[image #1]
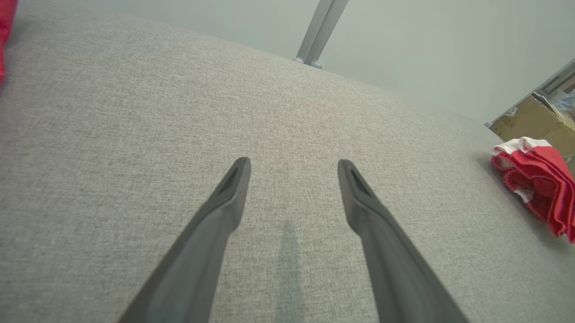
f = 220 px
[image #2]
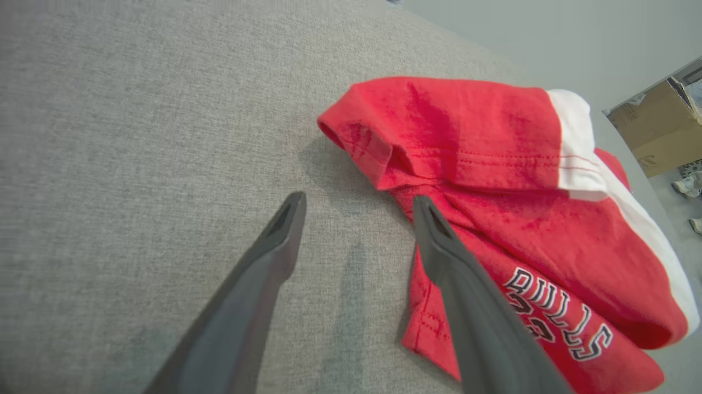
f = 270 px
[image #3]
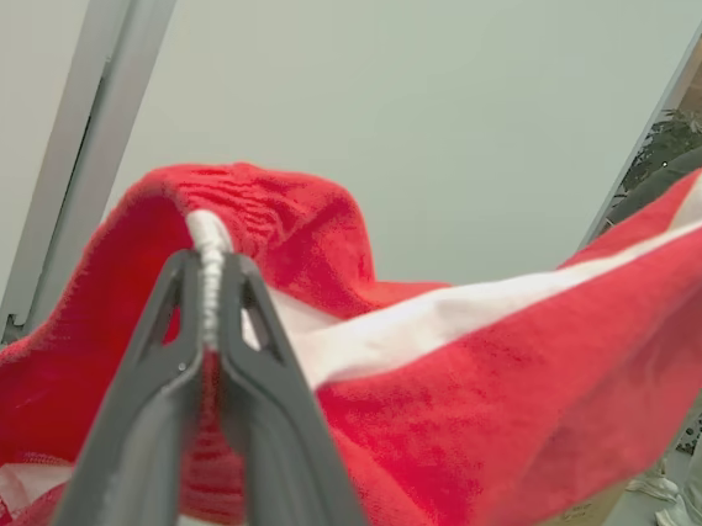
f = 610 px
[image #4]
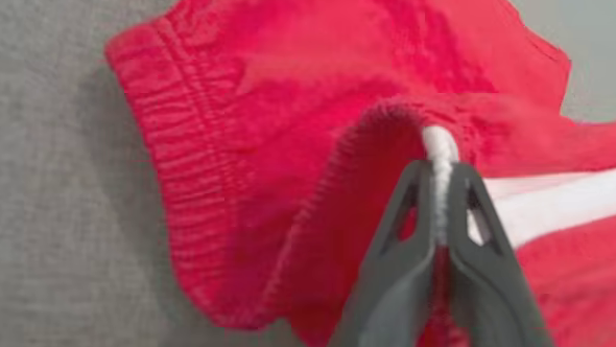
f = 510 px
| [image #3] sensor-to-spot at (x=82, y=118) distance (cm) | 47.6 |
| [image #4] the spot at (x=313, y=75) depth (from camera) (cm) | 17.0 |
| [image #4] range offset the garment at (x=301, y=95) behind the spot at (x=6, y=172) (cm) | 3.2 |
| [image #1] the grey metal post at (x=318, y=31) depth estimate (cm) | 54.7 |
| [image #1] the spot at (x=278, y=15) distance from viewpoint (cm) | 50.2 |
